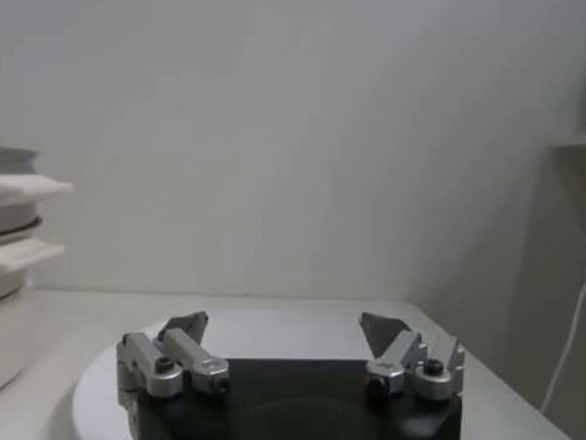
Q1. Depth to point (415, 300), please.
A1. ~71.5 centimetres

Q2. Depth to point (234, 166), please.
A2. ~64.4 centimetres

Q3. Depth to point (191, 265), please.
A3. ~65.9 centimetres

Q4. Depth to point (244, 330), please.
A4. ~52.7 centimetres

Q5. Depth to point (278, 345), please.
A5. ~49.2 centimetres

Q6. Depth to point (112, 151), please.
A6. ~61.8 centimetres

